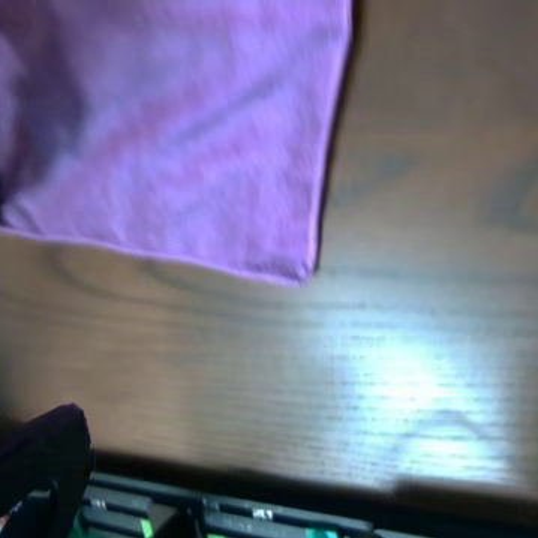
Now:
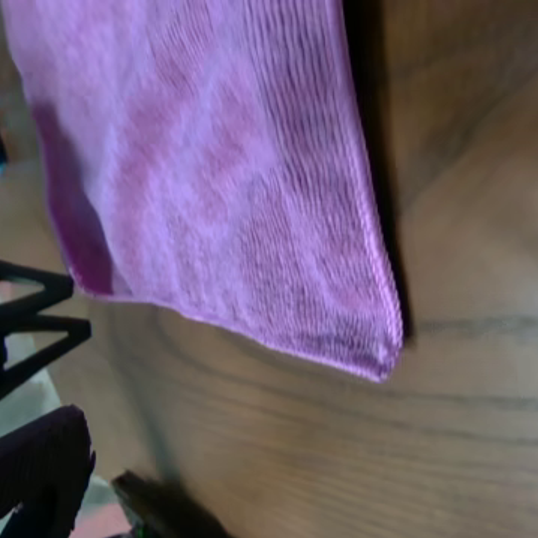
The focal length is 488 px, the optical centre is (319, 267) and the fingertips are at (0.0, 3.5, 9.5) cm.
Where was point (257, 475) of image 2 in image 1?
[133, 378]
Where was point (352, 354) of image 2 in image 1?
[283, 273]
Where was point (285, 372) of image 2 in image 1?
[199, 295]
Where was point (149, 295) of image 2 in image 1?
[69, 234]
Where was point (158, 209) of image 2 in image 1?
[125, 172]
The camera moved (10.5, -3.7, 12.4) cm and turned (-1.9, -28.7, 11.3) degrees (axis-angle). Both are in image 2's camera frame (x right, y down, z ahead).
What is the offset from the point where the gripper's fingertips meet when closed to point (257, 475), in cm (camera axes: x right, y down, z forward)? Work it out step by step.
In image 1: (133, 378)
Lens distortion: small
With the camera's turn undone = (133, 378) rotated by (1.9, 28.7, -11.3) degrees = (407, 365)
Shift in x = 407 - 257 = 150 px
Pixels from centre = 407 - 319 = 88 px
Depth = (focal length × move right - pixels from centre × move ahead) / shift = (488 × 10.5 - 88 × 12.4) / 150 = (5124 - 1091.2) / 150 = 4032.8 / 150 = 26.9 cm
Right of the camera = (x - centre x) × depth / focal length = (257 - 319) × 26.9 / 488 = -3.4 cm
Down from the camera = (y - centre y) × depth / focal length = (475 - 267) × 26.9 / 488 = 11.5 cm
Offset = (right, down, depth) - fingertips = (-3.4, 11.5, 26.9) - (0.0, 3.5, 9.5) = (-3.4, 8.0, 17.4) cm
Between the fingers? no
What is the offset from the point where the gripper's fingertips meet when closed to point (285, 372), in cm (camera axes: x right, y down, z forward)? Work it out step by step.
In image 1: (199, 295)
Lens distortion: small
With the camera's turn undone = (199, 295) rotated by (1.9, 28.7, -11.3) degrees = (453, 277)
Shift in x = 453 - 285 = 168 px
Pixels from centre = 453 - 319 = 134 px
Depth = (focal length × move right - pixels from centre × move ahead) / shift = (488 × 10.5 - 134 × 12.4) / 168 = (5124 - 1661.6) / 168 = 3462.4 / 168 = 20.6 cm
Right of the camera = (x - centre x) × depth / focal length = (285 - 319) × 20.6 / 488 = -1.4 cm
Down from the camera = (y - centre y) × depth / focal length = (372 - 267) × 20.6 / 488 = 4.4 cm
Offset = (right, down, depth) - fingertips = (-1.4, 4.4, 20.6) - (0.0, 3.5, 9.5) = (-1.4, 0.9, 11.1) cm
Between the fingers? no
